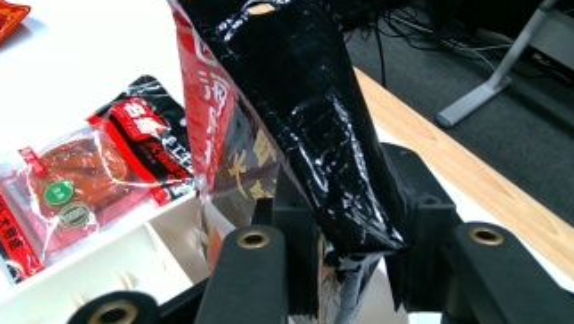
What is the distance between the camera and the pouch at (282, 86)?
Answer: 8.6 centimetres.
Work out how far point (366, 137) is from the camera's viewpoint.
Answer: 8.1 centimetres.
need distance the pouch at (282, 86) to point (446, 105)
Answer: 156.9 centimetres.
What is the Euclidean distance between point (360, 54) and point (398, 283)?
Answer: 165.1 centimetres.
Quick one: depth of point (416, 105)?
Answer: 147.6 centimetres.
